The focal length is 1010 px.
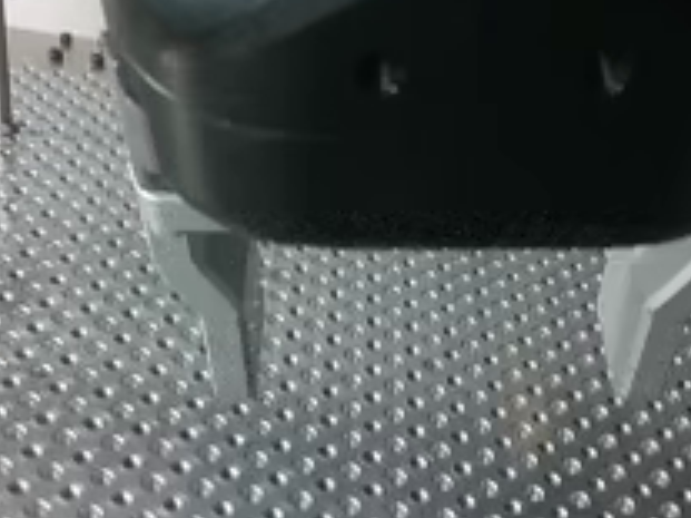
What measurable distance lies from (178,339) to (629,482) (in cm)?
21.9

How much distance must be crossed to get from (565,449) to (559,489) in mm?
28

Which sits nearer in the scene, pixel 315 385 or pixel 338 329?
pixel 315 385

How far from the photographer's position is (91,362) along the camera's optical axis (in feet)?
1.516

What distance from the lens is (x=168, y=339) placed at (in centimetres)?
48.4

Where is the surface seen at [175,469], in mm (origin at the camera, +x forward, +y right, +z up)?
(417, -71, -87)

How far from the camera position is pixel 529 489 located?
433 millimetres

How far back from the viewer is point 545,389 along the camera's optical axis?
0.491 metres

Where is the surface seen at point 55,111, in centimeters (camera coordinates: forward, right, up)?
(66.0, -18.6, 9.3)

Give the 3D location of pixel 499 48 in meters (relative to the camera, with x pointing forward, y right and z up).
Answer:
(0.077, 0.012, 0.016)

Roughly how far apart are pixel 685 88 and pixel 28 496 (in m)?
0.361

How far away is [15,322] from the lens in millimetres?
478

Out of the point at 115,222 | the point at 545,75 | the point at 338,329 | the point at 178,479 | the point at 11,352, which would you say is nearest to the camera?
the point at 545,75

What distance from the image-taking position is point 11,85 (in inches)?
26.99

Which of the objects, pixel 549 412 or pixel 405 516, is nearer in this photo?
pixel 405 516

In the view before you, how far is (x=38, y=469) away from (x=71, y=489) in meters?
0.017

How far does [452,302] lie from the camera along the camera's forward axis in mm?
543

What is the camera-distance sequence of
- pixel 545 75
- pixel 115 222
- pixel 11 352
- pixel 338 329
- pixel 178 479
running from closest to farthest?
pixel 545 75 < pixel 178 479 < pixel 11 352 < pixel 338 329 < pixel 115 222

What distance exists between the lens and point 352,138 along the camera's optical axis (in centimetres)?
8.3

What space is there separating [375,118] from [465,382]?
16.36 inches

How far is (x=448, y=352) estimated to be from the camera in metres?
0.507

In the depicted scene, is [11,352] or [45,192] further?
[45,192]

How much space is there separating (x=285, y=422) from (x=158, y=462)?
0.060 meters
